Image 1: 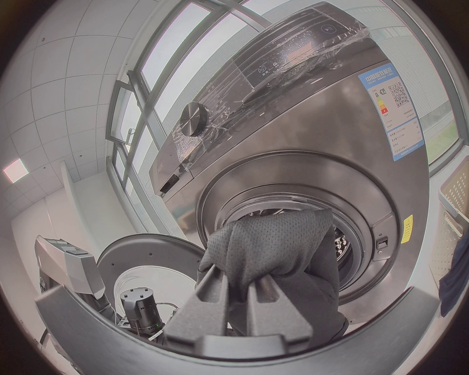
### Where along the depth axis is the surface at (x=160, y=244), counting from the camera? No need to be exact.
About 279 millimetres.

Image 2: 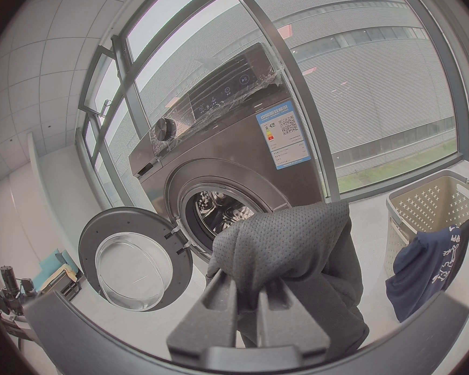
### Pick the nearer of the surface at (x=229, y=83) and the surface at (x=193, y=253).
The surface at (x=229, y=83).

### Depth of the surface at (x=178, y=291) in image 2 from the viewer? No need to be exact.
About 481 millimetres.

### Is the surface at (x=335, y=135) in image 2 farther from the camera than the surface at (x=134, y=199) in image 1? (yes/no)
No.

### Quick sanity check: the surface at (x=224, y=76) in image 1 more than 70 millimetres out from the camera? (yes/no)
Yes.

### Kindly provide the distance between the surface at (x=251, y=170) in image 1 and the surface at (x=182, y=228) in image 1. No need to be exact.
About 314 millimetres.

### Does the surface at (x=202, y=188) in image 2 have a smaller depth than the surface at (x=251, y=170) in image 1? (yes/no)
No.

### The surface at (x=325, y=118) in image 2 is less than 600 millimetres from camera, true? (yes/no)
No.

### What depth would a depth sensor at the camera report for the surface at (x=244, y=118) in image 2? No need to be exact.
About 239 millimetres.

